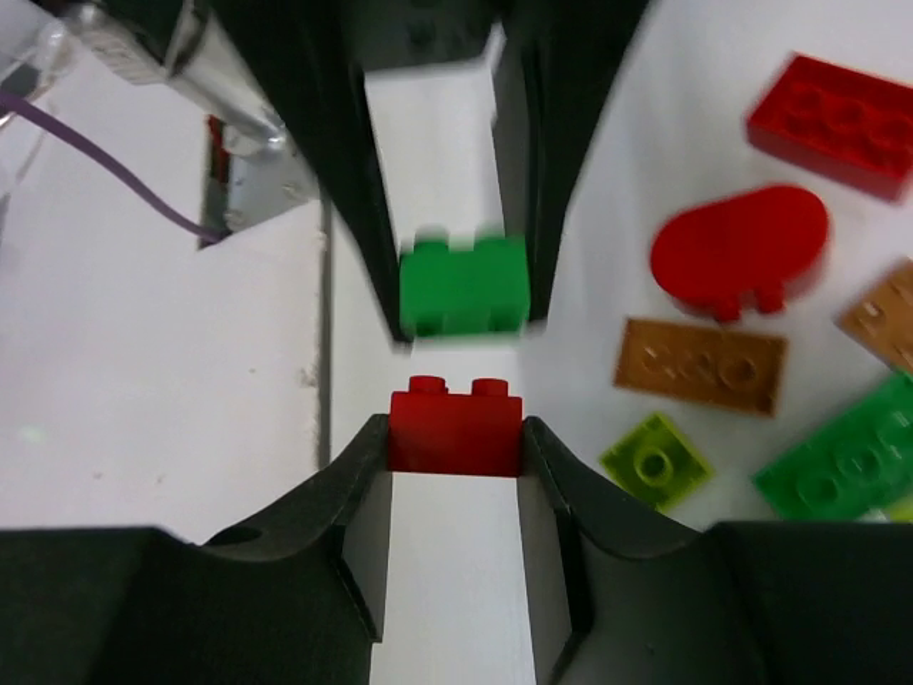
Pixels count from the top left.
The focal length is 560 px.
Would a leftward sideways sweep of the gripper, in the camera's view, be the direction that could clip the long green brick at pixel <850, 470>?
[A] no [B] yes
[A]
To push the long green brick at pixel <850, 470> out of the shot without it ever being centred, should the camera turn right or left?
[A] right [B] left
[B]
Sorting by position in the frame with the lowest in the image listed first, which of the red rounded lego at pixel <733, 253> or the long green brick at pixel <850, 470> comes first?
[A] the red rounded lego [B] the long green brick
[B]
